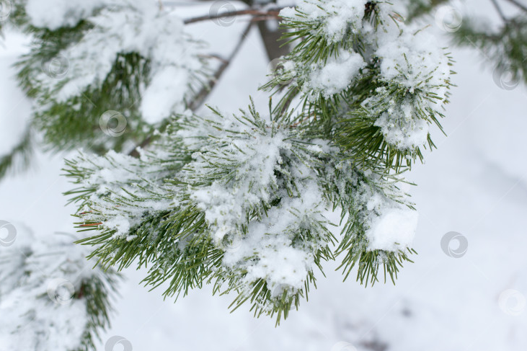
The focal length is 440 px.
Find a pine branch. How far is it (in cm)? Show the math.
Position in the image: (238, 13)
Edges: (184, 19), (284, 7)
Apparent size = sqrt((284 - 184)^2 + (19 - 7)^2) = 101 px
True size: about 11.5 cm
Depth = focal length * true size / apparent size = 440 * 11.5 / 101 = 50.1 cm
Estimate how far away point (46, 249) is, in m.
0.565
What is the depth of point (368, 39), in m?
0.375
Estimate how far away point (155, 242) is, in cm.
36.3
